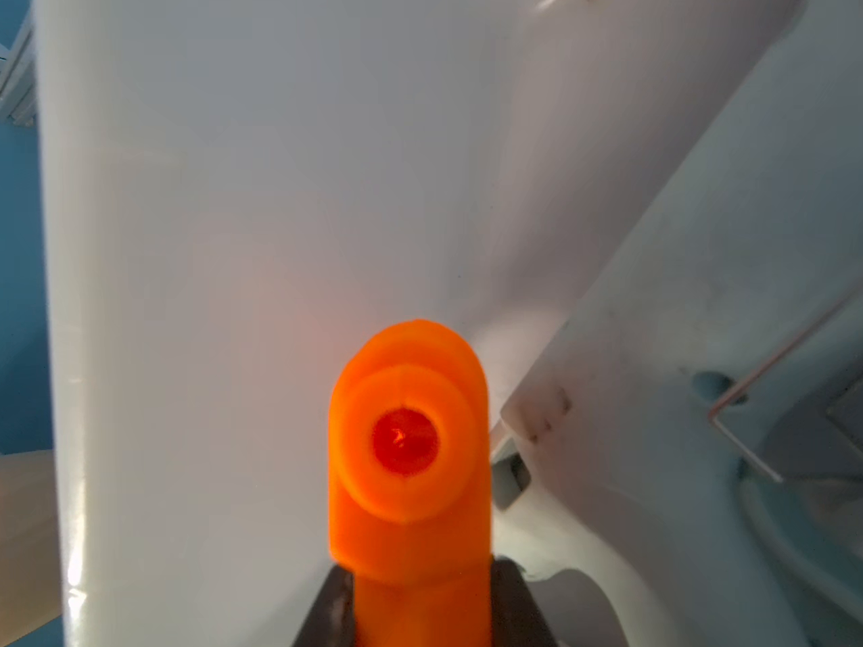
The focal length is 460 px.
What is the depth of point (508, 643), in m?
0.063
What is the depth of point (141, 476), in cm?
12.1
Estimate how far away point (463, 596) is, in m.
0.069
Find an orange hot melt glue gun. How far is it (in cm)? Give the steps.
Position in the image: (408, 443)
Endpoints: (331, 545), (490, 541)
Size in pixels = √((490 - 331)² + (545 - 541)²) = 159 px
Real size ≈ 2.5 cm
Depth = focal length × real size / size in pixels = 460 × 2.5 / 159 = 7.2 cm
